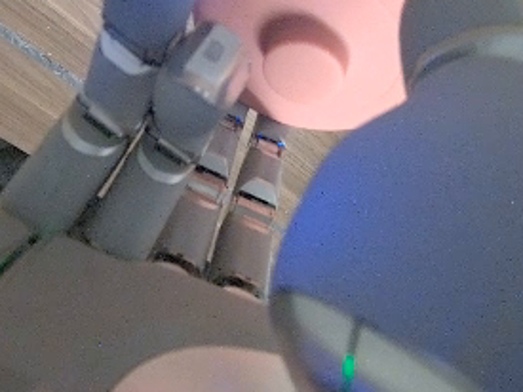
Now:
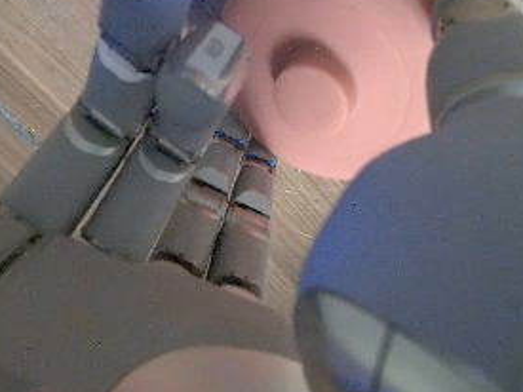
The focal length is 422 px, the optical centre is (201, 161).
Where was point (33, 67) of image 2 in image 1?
out of view
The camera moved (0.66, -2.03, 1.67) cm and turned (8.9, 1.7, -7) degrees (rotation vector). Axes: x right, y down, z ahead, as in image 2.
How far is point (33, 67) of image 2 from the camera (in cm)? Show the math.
Match in image 1: out of view, so can't triangulate
Depth: about 28.2 cm
